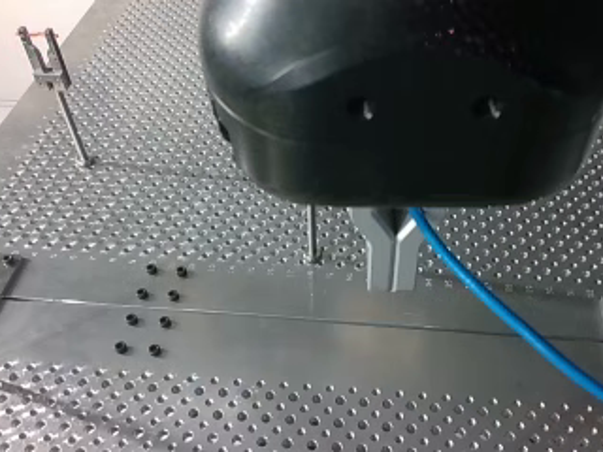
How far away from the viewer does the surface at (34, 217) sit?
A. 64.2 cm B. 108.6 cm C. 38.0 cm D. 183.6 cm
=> A. 64.2 cm
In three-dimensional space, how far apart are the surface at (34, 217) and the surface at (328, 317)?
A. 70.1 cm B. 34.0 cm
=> B. 34.0 cm
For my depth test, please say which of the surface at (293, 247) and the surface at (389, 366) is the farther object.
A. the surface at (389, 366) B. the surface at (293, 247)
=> B. the surface at (293, 247)
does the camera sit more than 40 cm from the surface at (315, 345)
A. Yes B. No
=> A. Yes
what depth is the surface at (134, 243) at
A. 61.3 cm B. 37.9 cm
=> A. 61.3 cm
